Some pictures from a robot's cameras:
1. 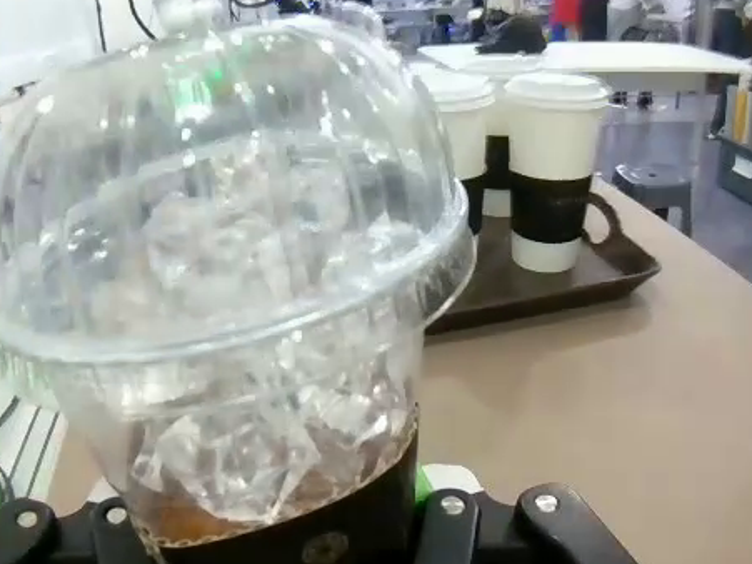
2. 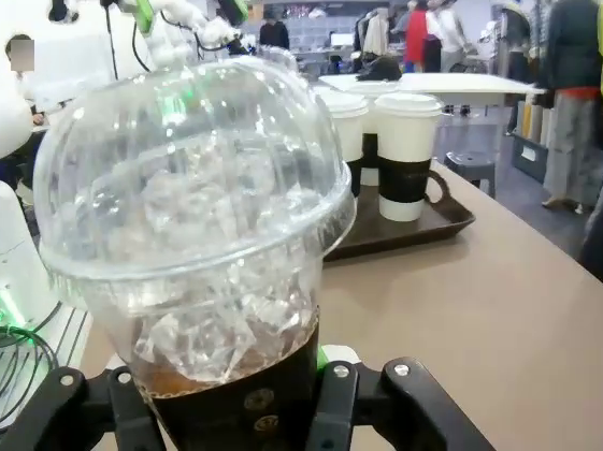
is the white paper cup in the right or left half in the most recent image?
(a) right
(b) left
(a) right
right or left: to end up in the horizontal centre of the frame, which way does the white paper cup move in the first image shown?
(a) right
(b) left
(b) left
